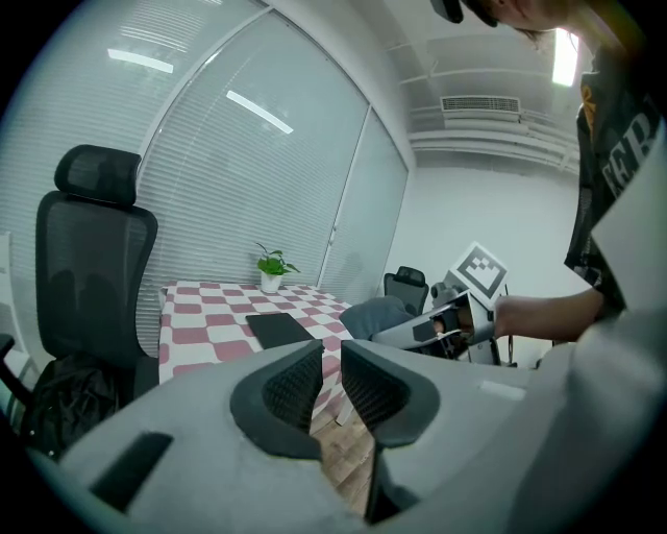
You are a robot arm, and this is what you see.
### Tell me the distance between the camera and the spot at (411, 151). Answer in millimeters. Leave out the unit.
1800

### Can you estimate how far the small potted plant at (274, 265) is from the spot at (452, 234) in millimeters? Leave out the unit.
2027

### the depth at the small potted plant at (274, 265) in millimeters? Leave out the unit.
710

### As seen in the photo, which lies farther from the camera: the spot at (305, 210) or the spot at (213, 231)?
spot at (305, 210)

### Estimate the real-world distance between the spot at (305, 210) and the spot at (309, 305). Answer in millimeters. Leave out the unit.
560

